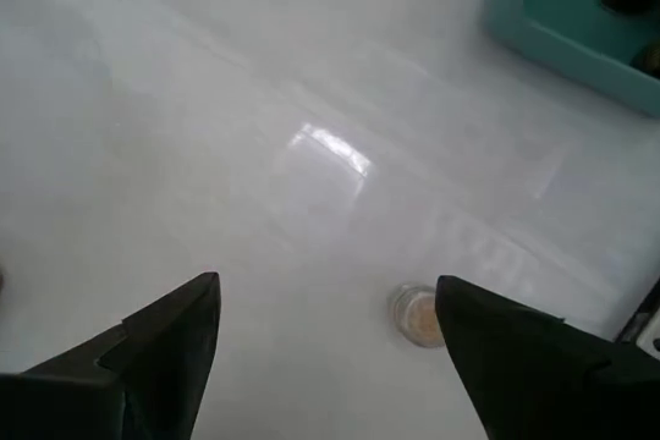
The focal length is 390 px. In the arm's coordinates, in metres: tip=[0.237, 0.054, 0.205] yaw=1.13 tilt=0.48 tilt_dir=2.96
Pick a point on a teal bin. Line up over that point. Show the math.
Teal bin: at (597, 56)
Spot straight below the gripper: (343, 271)
Error right in the image ≈ 0.171 m
Error up in the image ≈ 0.142 m
Image right, in the arm's axes = (cos(yaw), sin(yaw)) = (cos(1.13), sin(1.13)) = (0.427, 0.904)
Image up, in the arm's axes = (-sin(yaw), cos(yaw)) = (-0.904, 0.427)
Move = error right * image right + error up * image up = 0.171 * (0.427, 0.904) + 0.142 * (-0.904, 0.427) = (-0.055, 0.215) m
Goal = tip + move = (0.237, 0.054) + (-0.055, 0.215) = (0.182, 0.269) m
Length of the move = sqrt((-0.055)^2 + 0.215^2) = 0.222 m
Lined up to begin with (within 0.02 m)? 0.222 >= 0.02, so no
